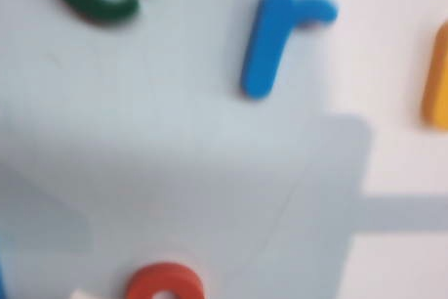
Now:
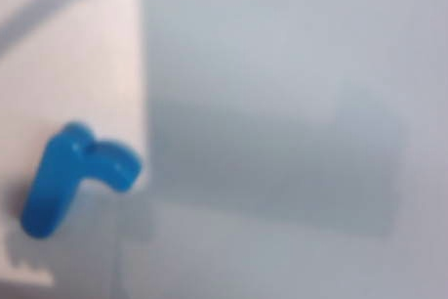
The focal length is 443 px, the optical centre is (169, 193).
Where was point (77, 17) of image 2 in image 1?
out of view
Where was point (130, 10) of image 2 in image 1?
out of view
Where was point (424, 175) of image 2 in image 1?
out of view
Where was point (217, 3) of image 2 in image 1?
out of view
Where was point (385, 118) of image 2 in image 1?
out of view
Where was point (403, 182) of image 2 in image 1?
out of view
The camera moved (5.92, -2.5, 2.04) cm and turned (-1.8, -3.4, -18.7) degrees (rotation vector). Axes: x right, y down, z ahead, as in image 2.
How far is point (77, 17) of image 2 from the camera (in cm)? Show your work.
In image 1: out of view, so can't triangulate
Estimated depth ≈ 7.0 cm
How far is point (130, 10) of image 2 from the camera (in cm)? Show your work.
In image 1: out of view, so can't triangulate
Estimated depth ≈ 6.8 cm
